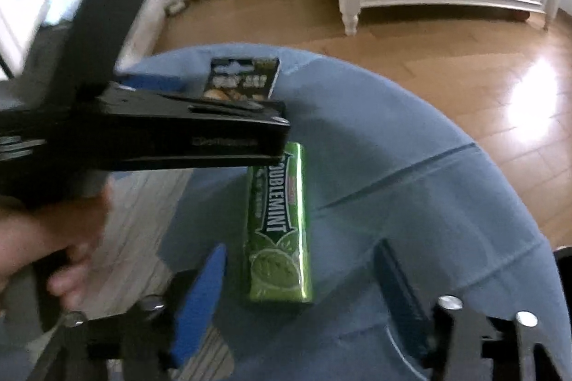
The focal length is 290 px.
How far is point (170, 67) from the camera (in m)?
0.23
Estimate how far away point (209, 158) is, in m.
0.09
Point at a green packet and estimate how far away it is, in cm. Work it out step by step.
Location: (275, 250)
Edge pixels: (246, 226), (305, 222)
Apparent span = √((305 - 246)² + (226 - 222)²) = 59 px
Actual span ≈ 2.6 cm
Depth = focal length × actual span / apparent span = 290 × 2.6 / 59 = 12.8 cm
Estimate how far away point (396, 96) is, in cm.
17.1
